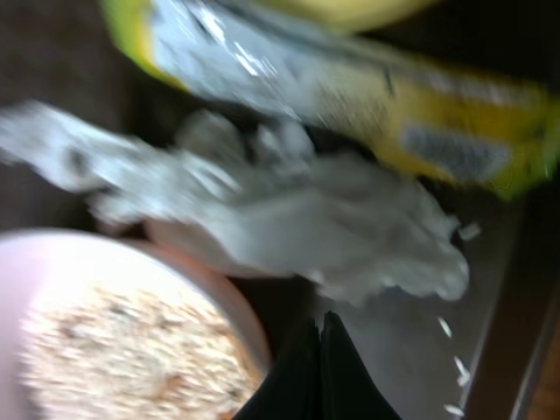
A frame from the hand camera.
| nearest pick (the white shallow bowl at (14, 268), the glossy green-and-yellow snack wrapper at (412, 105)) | the glossy green-and-yellow snack wrapper |
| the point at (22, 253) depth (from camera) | 5.5in |
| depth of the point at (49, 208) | 6.2in |
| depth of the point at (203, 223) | 5.0in |
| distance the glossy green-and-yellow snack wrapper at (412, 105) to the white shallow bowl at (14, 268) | 5.7in |
